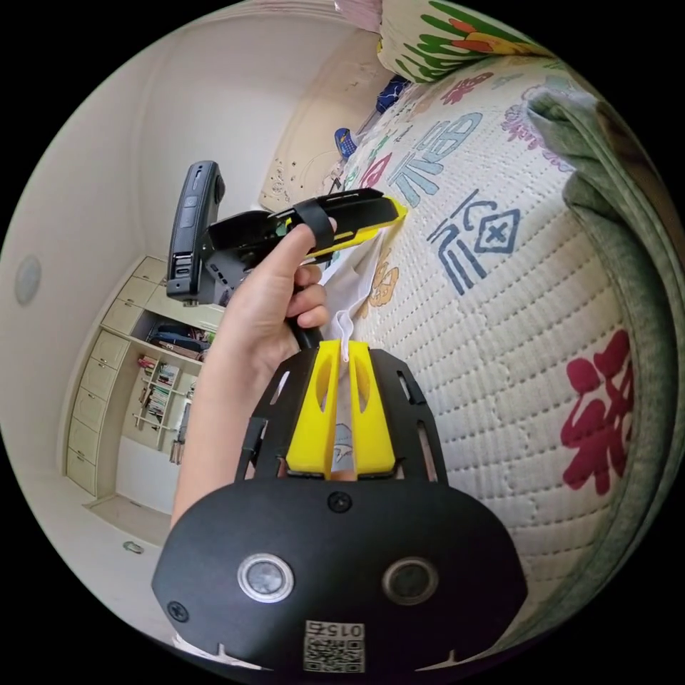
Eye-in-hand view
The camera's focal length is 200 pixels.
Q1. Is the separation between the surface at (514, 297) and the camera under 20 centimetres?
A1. yes

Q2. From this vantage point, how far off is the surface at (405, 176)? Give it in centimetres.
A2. 30.5 centimetres

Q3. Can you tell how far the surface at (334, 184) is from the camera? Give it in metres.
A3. 1.607 metres

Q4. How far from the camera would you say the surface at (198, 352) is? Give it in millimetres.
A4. 3146 millimetres

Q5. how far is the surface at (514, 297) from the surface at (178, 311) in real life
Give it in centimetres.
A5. 442.8 centimetres

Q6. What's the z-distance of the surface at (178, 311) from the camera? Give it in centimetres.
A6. 304.6 centimetres

